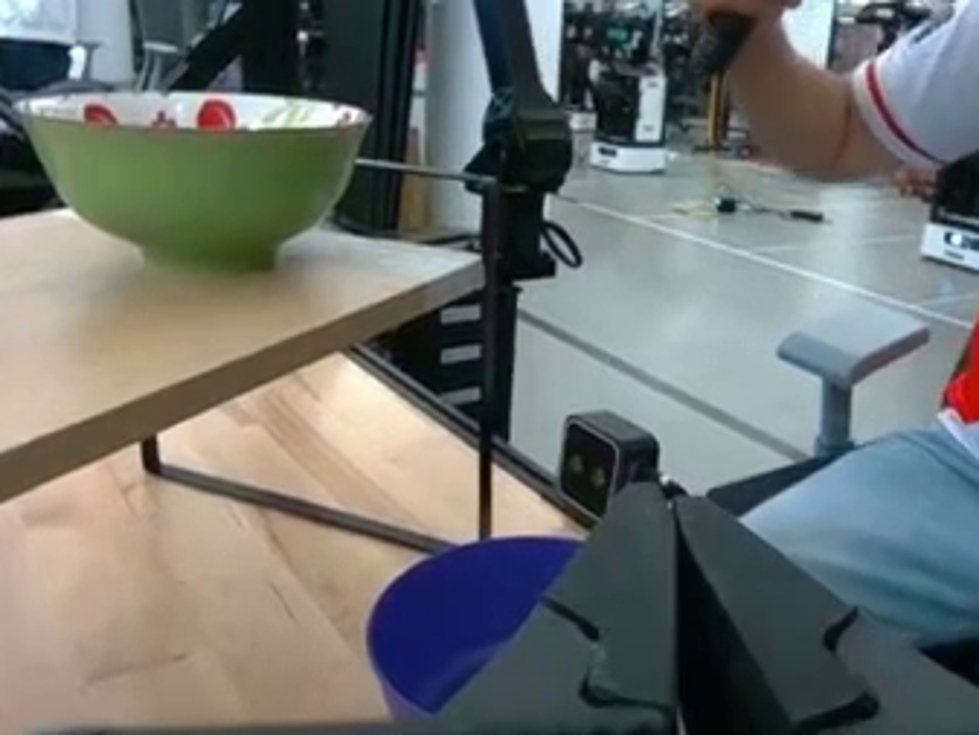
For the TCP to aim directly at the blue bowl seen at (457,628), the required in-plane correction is 2.4 in to the left and 5.8 in down.
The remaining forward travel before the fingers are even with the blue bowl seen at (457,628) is 7.5 in.
